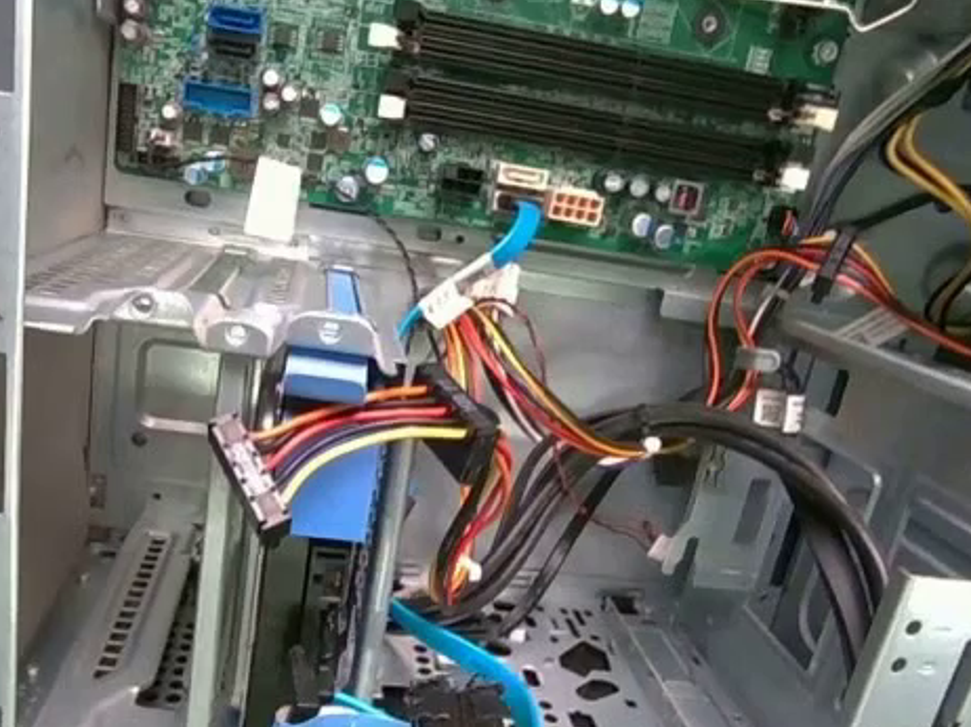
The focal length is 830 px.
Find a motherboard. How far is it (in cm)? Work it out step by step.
Location: (450, 61)
Opposite edges: (119, 3), (830, 97)
Apparent span = √((830 - 119)² + (97 - 3)²) = 717 px
Actual span ≈ 24.3 cm
Distance = focal length × actual span / apparent span = 830 × 24.3 / 717 = 28.1 cm
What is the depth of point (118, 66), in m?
0.278
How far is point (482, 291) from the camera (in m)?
0.309
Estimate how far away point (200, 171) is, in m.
0.284
